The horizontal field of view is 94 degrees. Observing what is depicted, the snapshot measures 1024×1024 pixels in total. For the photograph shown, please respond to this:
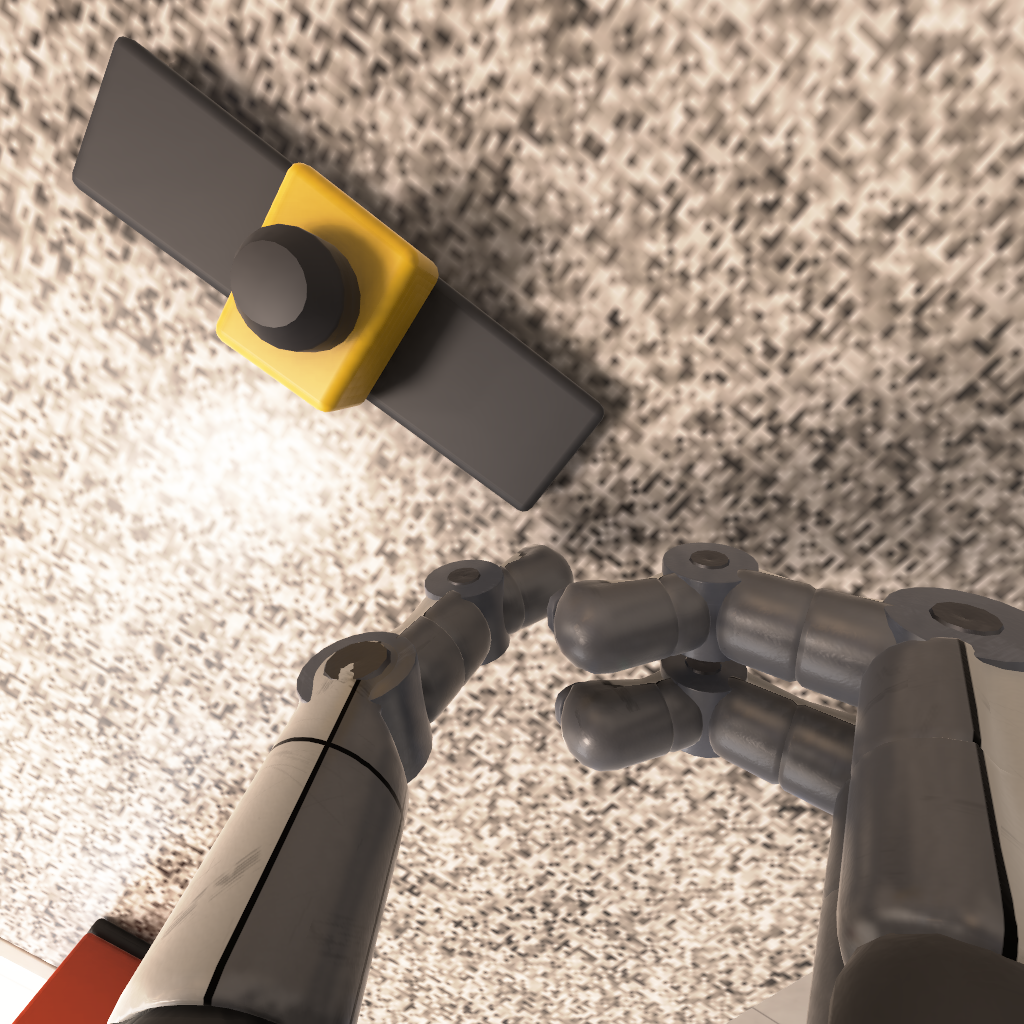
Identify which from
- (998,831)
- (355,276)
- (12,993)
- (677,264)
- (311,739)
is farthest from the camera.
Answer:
(12,993)

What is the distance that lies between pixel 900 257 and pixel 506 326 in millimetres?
98

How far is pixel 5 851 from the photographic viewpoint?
0.710ft

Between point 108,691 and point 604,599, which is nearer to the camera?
point 604,599

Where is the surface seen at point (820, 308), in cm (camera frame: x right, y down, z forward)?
(7.8, -5.2, 12.1)

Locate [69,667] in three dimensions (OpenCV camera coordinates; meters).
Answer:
(-0.167, 0.059, 0.180)

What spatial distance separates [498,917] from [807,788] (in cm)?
18.3

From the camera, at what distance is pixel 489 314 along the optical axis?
0.423 feet

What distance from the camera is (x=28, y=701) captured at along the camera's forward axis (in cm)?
18.7

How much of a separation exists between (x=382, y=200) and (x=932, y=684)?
5.73 inches

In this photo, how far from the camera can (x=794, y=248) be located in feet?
0.386

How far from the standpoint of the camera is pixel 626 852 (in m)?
0.183

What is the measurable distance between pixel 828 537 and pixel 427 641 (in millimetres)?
120

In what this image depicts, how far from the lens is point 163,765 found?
0.627ft

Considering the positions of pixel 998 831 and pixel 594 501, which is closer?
pixel 998 831

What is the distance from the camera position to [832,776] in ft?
0.246

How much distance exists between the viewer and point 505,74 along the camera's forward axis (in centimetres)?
11.2

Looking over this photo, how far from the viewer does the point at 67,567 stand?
166 millimetres

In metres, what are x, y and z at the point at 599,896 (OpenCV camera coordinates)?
(0.035, 0.154, 0.191)

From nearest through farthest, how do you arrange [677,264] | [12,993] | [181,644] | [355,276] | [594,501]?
[355,276] → [677,264] → [594,501] → [181,644] → [12,993]

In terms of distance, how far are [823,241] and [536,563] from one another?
10.5cm

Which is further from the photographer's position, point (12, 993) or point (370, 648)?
point (12, 993)

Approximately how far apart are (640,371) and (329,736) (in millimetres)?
112
